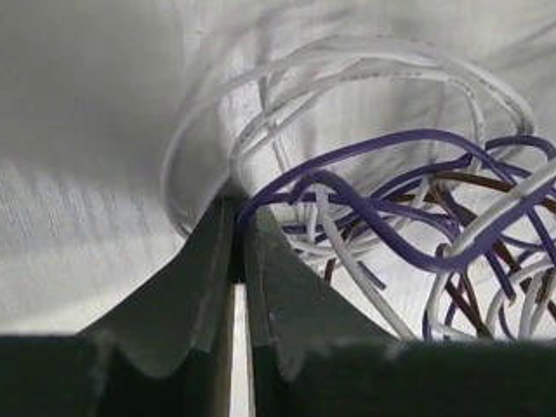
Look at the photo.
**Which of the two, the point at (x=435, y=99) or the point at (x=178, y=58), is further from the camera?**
the point at (x=435, y=99)

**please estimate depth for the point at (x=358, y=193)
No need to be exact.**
169 mm

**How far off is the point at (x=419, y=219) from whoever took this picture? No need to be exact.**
174 mm

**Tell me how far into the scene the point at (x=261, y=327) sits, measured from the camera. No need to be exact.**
83 mm

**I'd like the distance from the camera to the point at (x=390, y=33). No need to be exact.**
132 mm

